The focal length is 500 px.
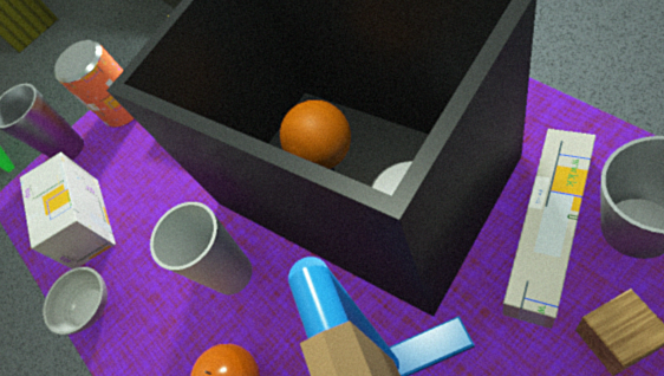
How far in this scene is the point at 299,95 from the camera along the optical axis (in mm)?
670

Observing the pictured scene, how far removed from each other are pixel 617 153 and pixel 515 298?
14.9 cm

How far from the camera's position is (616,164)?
445 millimetres

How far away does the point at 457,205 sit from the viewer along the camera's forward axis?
1.339 feet

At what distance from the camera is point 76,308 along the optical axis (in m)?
0.606

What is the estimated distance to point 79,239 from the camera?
606 mm

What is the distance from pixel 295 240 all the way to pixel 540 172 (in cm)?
25.8

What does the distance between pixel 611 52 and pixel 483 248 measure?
3.884ft

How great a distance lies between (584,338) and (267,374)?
299 millimetres

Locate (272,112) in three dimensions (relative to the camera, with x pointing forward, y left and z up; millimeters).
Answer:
(636, 76, 94)

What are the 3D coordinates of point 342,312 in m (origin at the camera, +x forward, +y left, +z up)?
(0.245, -0.005, -0.061)

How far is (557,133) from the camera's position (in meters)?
0.511

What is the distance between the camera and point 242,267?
54.1 centimetres

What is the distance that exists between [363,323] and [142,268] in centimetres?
38.0

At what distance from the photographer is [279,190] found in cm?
40.9

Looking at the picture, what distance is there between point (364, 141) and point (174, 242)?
0.827 feet

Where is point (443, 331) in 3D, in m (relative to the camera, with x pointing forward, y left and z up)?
(0.470, -0.104, -0.135)

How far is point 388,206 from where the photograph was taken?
1.030 ft
